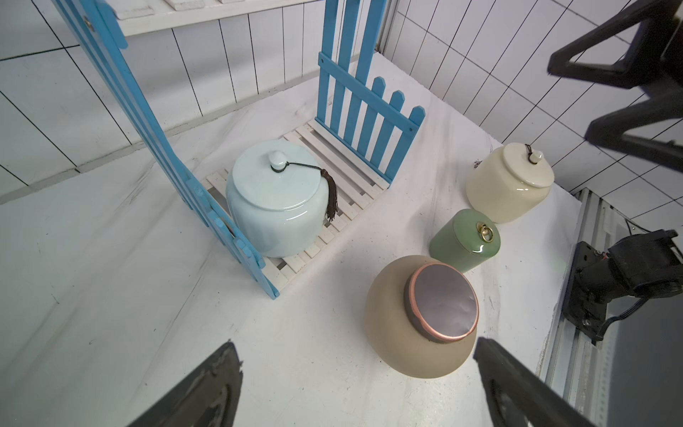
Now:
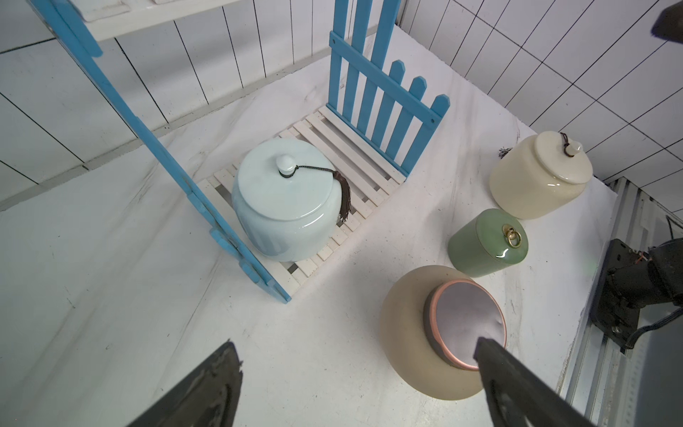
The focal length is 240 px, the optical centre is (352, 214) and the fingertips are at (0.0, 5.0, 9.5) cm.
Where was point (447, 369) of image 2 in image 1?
[427, 345]
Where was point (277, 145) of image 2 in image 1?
[270, 145]
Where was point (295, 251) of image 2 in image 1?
[284, 244]
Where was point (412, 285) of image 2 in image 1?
[393, 271]
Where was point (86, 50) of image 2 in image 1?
[115, 43]
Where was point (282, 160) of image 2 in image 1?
[274, 156]
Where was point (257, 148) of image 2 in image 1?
[251, 148]
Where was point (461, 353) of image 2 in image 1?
[439, 326]
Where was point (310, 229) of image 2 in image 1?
[299, 222]
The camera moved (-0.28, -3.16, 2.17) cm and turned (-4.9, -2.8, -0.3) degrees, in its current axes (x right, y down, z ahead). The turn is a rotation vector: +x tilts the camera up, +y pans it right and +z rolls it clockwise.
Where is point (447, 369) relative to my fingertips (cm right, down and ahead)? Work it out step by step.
Match in image 1: (427, 345)
Lens distortion: small
Corrected for the turn = (427, 345) rotated by (4.9, 2.8, 0.3) degrees = (436, 322)
Shift in y = 322 - 369 = -47 px
Pixels from centre = 322 - 214 = 108 px
Depth = (focal length · move down - pixels from centre · move ahead) / shift = (240 · (-3.16) - 108 · 2.17) / (-47) = (-758.4 - 234.36) / (-47) = -992.76 / (-47) = 21.1 cm
Right of the camera ≈ 8.3 cm
Down from the camera ≈ 12.8 cm
Offset = (right, down, depth) - fingertips = (8.3, 12.8, 21.1) - (0.0, 5.0, 9.5) = (8.3, 7.8, 11.6) cm
Would closing now pinch that exact spot? no
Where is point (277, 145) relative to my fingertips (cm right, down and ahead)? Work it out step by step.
Match in image 1: (270, 145)
Lens distortion: small
Corrected for the turn = (270, 145) rotated by (4.9, 2.8, 0.3) degrees = (281, 123)
Shift in y = 123 - 145 = -22 px
Pixels from centre = 123 - 214 = -91 px
Depth = (focal length · move down - pixels from centre · move ahead) / shift = (240 · (-3.16) - (-91) · 2.17) / (-22) = (-758.4 - (-197.47)) / (-22) = -560.93 / (-22) = 25.5 cm
Right of the camera ≈ -8.0 cm
Down from the camera ≈ -6.8 cm
Offset = (right, down, depth) - fingertips = (-8.0, -6.8, 25.5) - (0.0, 5.0, 9.5) = (-8.0, -11.8, 16.0) cm
Would closing now pinch that exact spot? no
